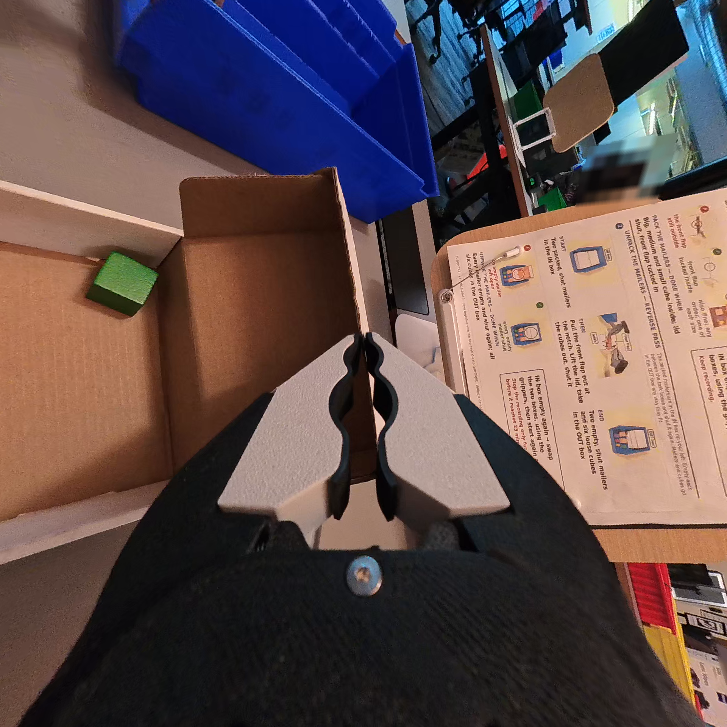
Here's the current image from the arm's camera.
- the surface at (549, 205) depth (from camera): 167.5 centimeters
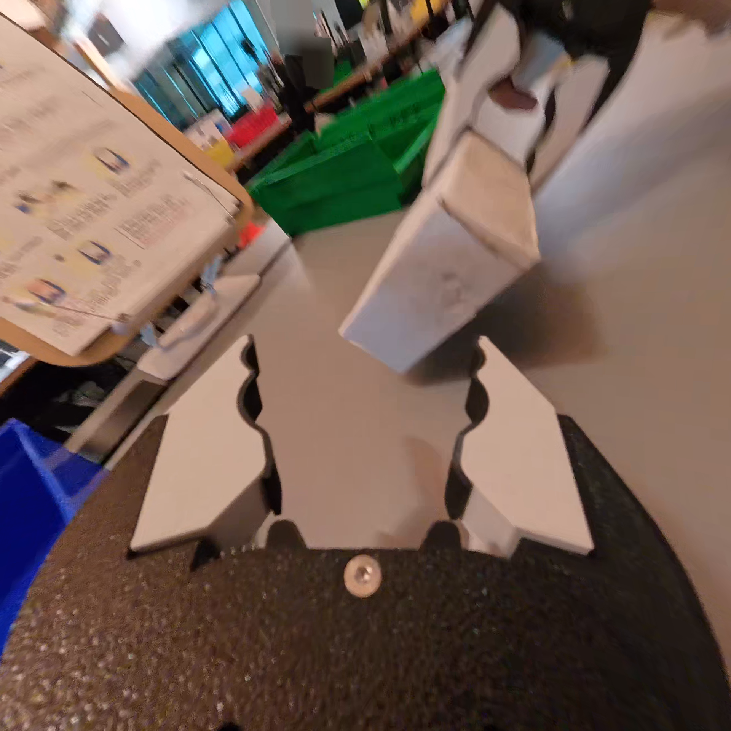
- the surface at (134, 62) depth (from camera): 493.0 centimeters
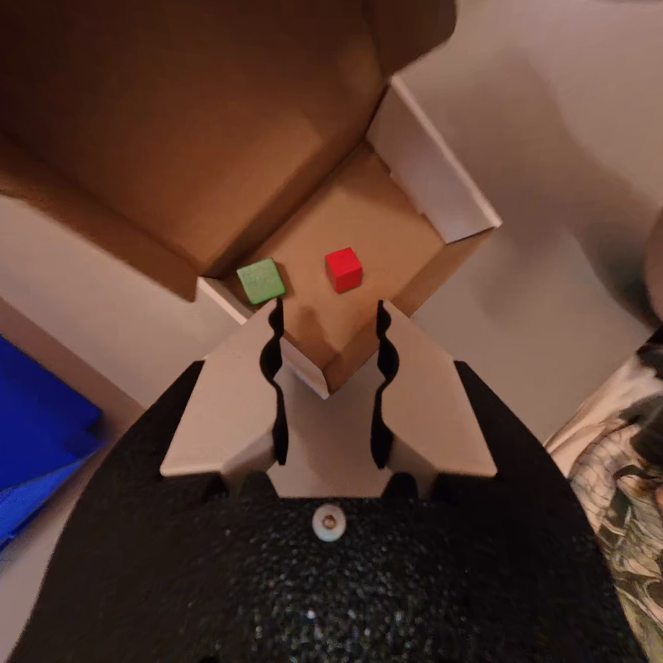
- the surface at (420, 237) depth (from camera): 22.0 centimeters
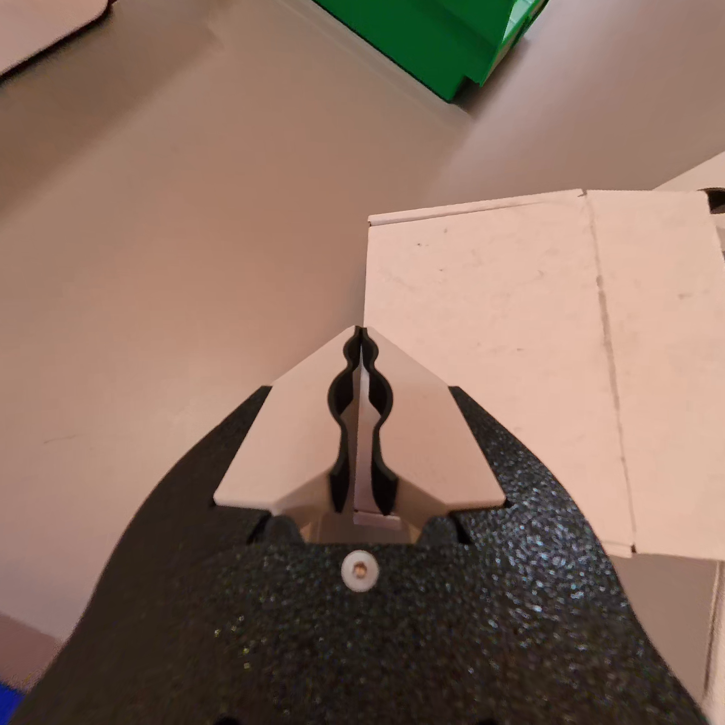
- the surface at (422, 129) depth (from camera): 25.2 centimeters
